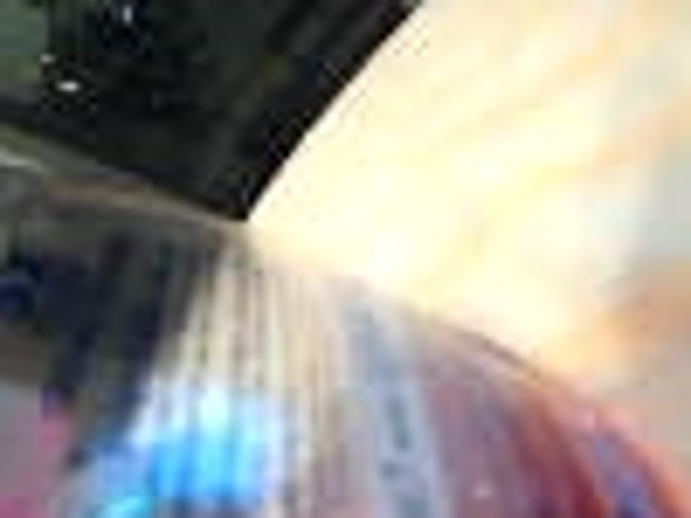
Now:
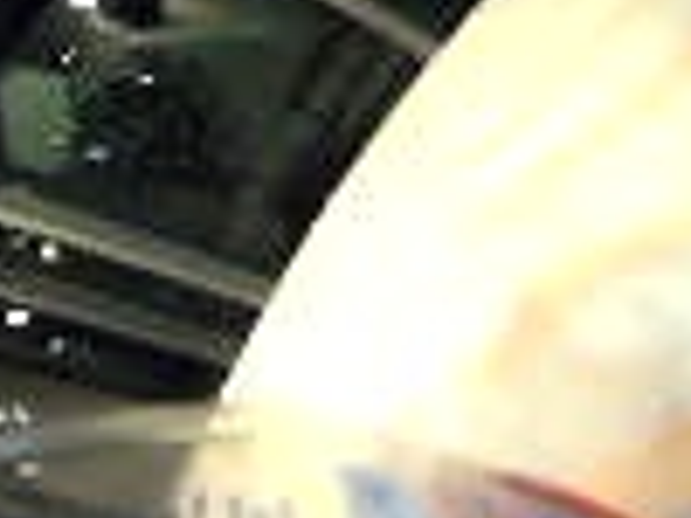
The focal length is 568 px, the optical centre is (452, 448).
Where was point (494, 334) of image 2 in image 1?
[449, 244]
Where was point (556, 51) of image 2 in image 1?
[531, 4]
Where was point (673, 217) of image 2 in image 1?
[614, 144]
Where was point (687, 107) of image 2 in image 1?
[638, 54]
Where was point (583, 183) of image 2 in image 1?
[541, 115]
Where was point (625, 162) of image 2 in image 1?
[579, 99]
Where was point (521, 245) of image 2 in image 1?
[480, 168]
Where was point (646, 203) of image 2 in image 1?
[592, 133]
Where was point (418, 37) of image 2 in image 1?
out of view
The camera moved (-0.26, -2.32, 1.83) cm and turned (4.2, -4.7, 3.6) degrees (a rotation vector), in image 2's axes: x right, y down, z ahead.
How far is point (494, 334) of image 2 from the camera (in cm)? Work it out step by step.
In image 1: (449, 244)
Lens distortion: too large to triangulate
Depth by eye ≈ 19.1 cm
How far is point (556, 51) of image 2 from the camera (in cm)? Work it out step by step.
In image 1: (531, 4)
Lens distortion: too large to triangulate
Depth by eye ≈ 20.8 cm
